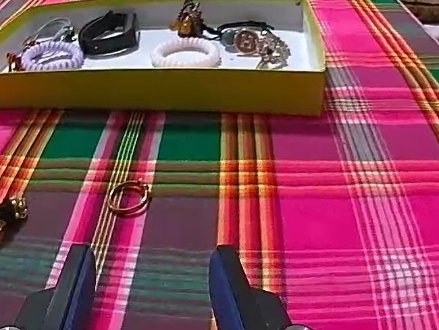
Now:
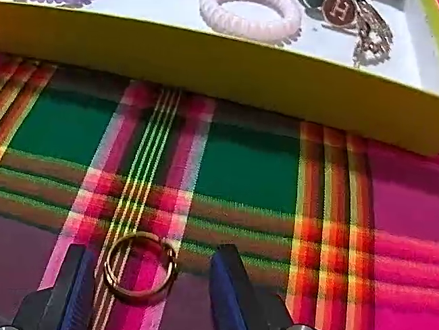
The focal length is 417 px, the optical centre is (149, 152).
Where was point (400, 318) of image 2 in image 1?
[298, 203]
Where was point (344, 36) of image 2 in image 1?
[251, 58]
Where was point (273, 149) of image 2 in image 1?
[204, 130]
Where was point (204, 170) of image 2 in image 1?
[162, 148]
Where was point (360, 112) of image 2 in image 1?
[256, 96]
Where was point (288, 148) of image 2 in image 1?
[214, 128]
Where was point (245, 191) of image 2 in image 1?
[188, 153]
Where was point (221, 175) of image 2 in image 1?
[173, 149]
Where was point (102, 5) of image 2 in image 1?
[89, 66]
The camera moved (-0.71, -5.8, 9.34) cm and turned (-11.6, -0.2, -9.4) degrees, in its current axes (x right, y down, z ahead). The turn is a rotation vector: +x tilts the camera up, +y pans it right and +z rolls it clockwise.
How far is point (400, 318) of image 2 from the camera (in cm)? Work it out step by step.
Match in image 1: (298, 203)
Lens distortion: too large to triangulate
Estimated depth ≈ 11.1 cm
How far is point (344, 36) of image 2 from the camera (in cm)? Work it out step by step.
Match in image 1: (251, 58)
Lens distortion: too large to triangulate
Estimated depth ≈ 20.5 cm
